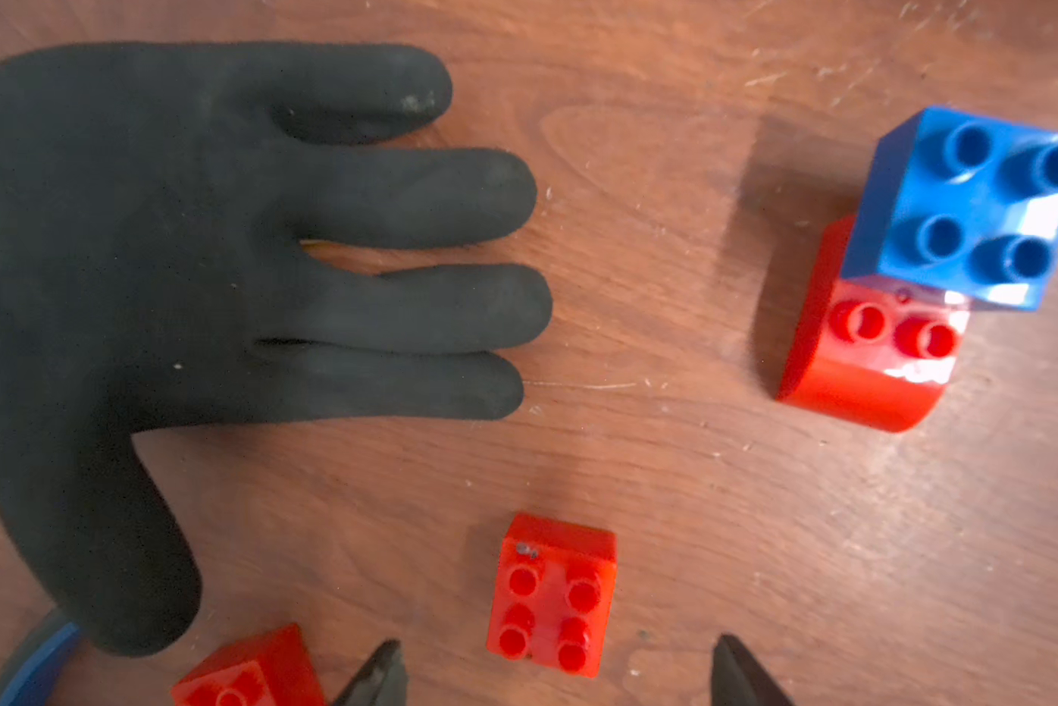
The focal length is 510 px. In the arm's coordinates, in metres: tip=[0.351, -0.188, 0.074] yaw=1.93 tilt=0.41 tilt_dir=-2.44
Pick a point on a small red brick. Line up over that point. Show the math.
Small red brick: pixel (549, 597)
Going straight down, the gripper lands at: (591, 535)
Gap right in the image: about -0.010 m
Gap up in the image: about -0.015 m
Image right, in the arm's axes = (cos(yaw), sin(yaw)) = (cos(1.93), sin(1.93)) = (-0.352, 0.936)
Image up, in the arm's axes = (-sin(yaw), cos(yaw)) = (-0.936, -0.352)
Move = gap right * image right + gap up * image up = -0.010 * (-0.352, 0.936) + (-0.015) * (-0.936, -0.352) = (0.018, -0.004) m
New position = tip + move = (0.351, -0.188) + (0.018, -0.004) = (0.369, -0.192) m
Length of the move = sqrt(0.018^2 + (-0.004)^2) = 0.018 m
Lined up already (within 0.02 m)? 0.018 < 0.02, so yes
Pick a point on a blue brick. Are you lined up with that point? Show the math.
Blue brick: pixel (965, 207)
Going straight down, the gripper lands at: (591, 535)
Gap right in the image: about 0.078 m
Gap up in the image: about 0.077 m
Image right, in the arm's axes = (cos(yaw), sin(yaw)) = (cos(1.93), sin(1.93)) = (-0.352, 0.936)
Image up, in the arm's axes = (-sin(yaw), cos(yaw)) = (-0.936, -0.352)
Move = gap right * image right + gap up * image up = 0.078 * (-0.352, 0.936) + 0.077 * (-0.936, -0.352) = (-0.100, 0.046) m
New position = tip + move = (0.351, -0.188) + (-0.100, 0.046) = (0.251, -0.142) m
Length of the move = sqrt((-0.100)^2 + 0.046^2) = 0.110 m
Lined up (within 0.02 m)? 0.110 >= 0.02, so no
